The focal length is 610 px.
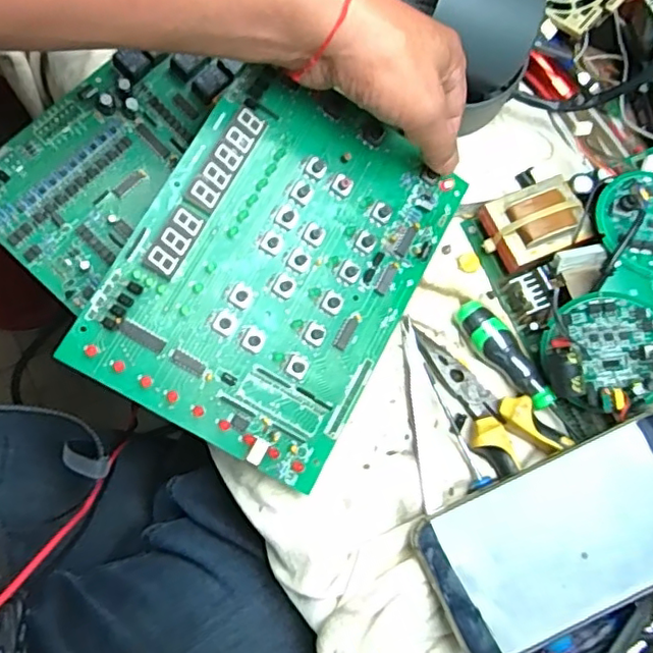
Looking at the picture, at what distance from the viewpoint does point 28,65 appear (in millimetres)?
442

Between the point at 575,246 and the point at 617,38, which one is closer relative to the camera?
the point at 575,246

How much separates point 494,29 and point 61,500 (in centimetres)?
44.1

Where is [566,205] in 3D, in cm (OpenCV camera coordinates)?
(15.3, -7.8, 38.9)

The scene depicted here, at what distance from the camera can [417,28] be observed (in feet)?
0.989

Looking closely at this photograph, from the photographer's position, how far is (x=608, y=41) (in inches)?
18.21

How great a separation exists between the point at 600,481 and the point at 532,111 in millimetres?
262

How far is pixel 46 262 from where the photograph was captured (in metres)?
0.358

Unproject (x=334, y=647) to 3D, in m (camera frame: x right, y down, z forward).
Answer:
(0.004, 0.175, 0.345)

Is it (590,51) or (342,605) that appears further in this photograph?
(590,51)

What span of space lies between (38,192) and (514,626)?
361 mm

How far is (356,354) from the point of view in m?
0.362

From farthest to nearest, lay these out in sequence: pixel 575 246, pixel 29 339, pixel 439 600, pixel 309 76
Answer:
pixel 29 339 → pixel 575 246 → pixel 439 600 → pixel 309 76

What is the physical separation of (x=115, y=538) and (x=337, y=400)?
23.1 centimetres

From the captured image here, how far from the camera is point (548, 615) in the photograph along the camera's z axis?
331mm

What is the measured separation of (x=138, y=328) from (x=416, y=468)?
18.2 centimetres

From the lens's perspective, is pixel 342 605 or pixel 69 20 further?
pixel 342 605

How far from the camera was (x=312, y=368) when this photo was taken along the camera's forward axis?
13.94 inches

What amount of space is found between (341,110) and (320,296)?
0.377 ft

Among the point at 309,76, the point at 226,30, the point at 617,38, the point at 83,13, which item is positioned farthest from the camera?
the point at 617,38

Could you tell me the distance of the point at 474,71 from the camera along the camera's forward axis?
15.44 inches

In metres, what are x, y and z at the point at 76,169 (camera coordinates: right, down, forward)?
(-0.155, -0.097, 0.363)

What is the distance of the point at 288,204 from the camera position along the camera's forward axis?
35.2 cm
